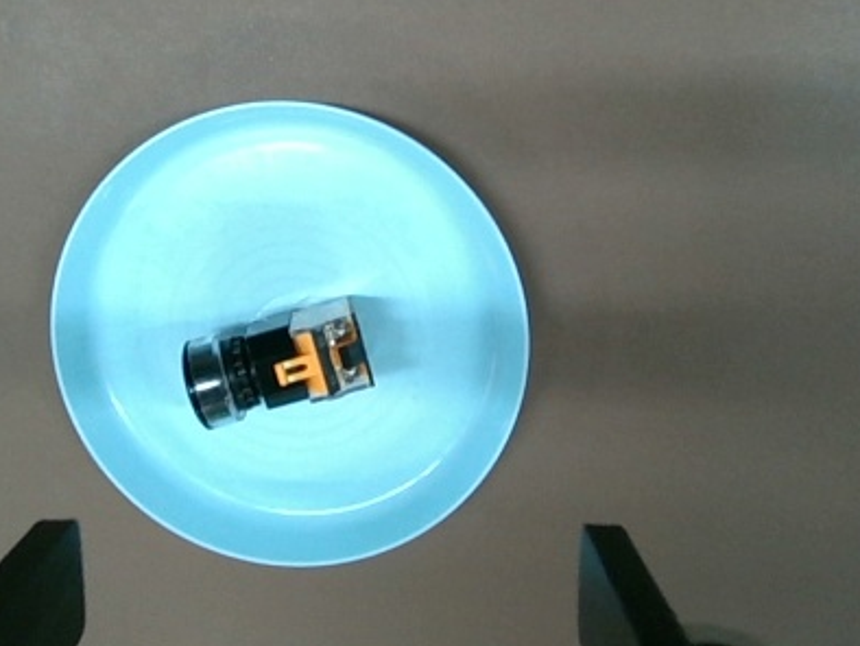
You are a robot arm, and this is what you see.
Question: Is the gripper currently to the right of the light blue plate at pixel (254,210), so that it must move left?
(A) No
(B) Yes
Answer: (B) Yes

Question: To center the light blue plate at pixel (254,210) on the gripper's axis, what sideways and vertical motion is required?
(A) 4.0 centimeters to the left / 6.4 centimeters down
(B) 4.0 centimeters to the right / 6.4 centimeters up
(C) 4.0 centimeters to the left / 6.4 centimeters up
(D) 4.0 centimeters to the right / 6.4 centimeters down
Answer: (C) 4.0 centimeters to the left / 6.4 centimeters up

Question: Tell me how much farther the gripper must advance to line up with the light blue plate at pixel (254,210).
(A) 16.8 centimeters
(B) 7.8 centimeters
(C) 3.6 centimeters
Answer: (A) 16.8 centimeters

